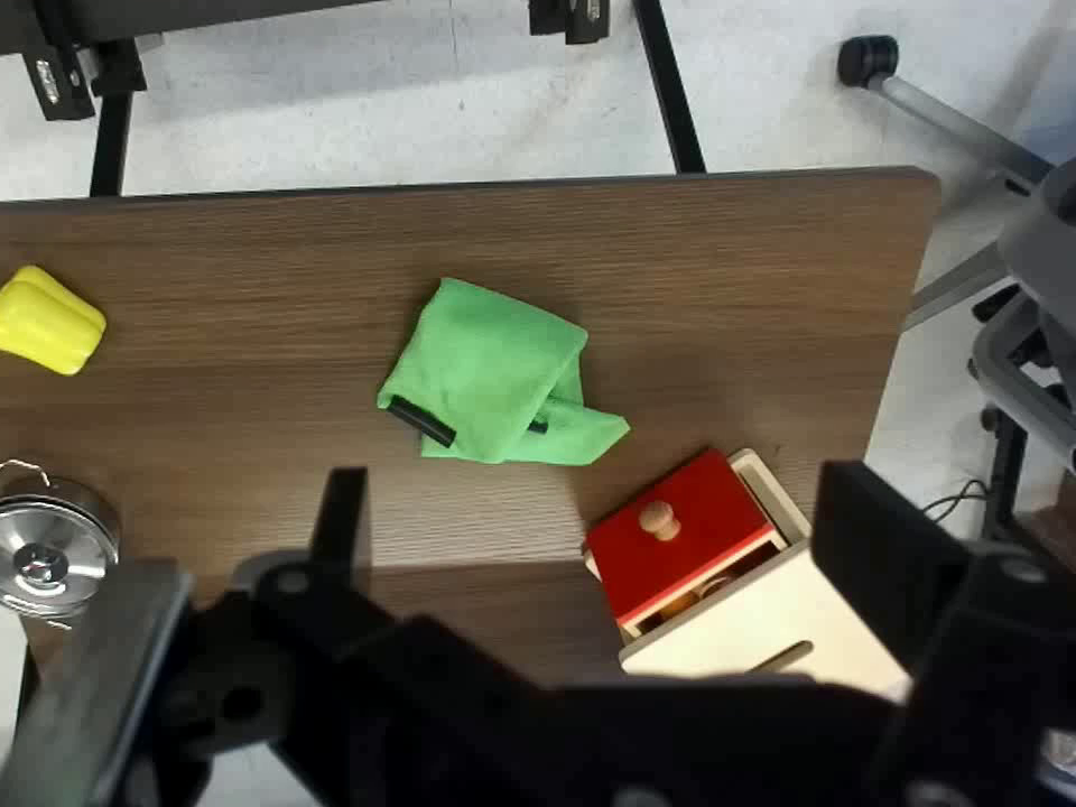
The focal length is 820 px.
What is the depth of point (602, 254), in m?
0.511
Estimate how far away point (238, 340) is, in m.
0.521
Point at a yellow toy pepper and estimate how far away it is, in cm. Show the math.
Location: (46, 326)
Opposite edges: (18, 354), (49, 275)
Size in pixels = √((49 − 18)² + (354 − 275)²) = 85 px
Real size ≈ 4.9 cm
Depth = focal length × real size / size in pixels = 820 × 4.9 / 85 = 47.3 cm
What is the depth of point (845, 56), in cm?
109.5
